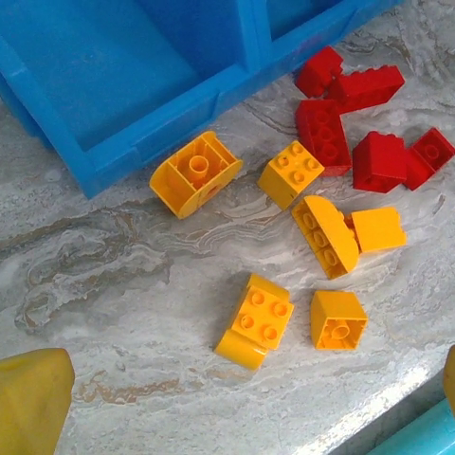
Prompt: To centre the blue bin at <115, 81> in a zoomed-in view, which direction should the view window pan, left or right?
Response: left

Prompt: Which image direction, right or left, takes a centred tool toward the blue bin at <115, 81>?
Response: left

